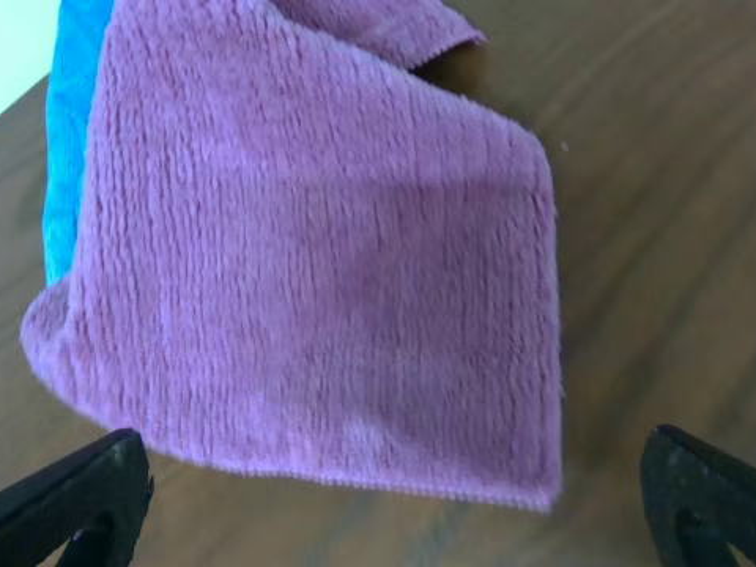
Move the end effector until it points at the blue cloth at (74, 104) — how far in each direction, sideways and vertical, in cm? No need to be exact.
14 to the left, then 5 up
Where's the purple cloth at (300, 314) relative to the claw, left or right?
left
How much approach distance remains between the fingertips and the blue cloth at (74, 104), in cm? No need to be exact. Number only.
16
